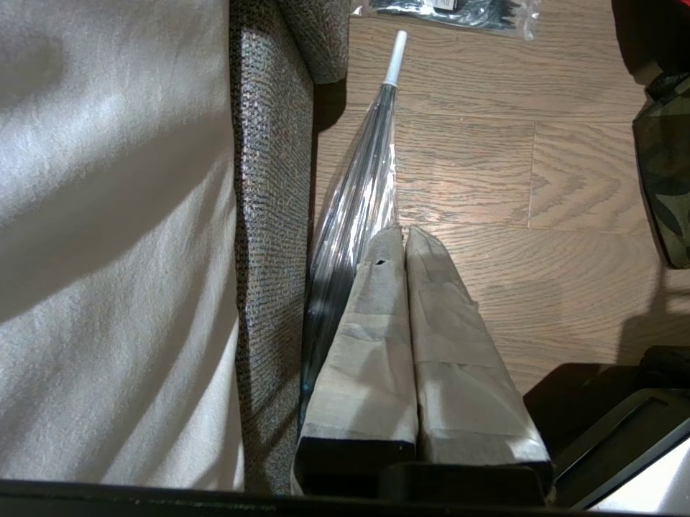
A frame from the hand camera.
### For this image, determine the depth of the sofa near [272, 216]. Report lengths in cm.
approximately 31.4 centimetres

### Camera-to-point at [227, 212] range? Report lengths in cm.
approximately 24.1 centimetres

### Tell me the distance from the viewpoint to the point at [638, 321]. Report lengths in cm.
approximately 56.9 centimetres

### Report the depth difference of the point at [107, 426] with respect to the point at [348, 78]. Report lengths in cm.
approximately -44.5 centimetres

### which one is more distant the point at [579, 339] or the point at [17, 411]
the point at [579, 339]

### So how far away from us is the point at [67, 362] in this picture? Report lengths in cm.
approximately 12.7 centimetres

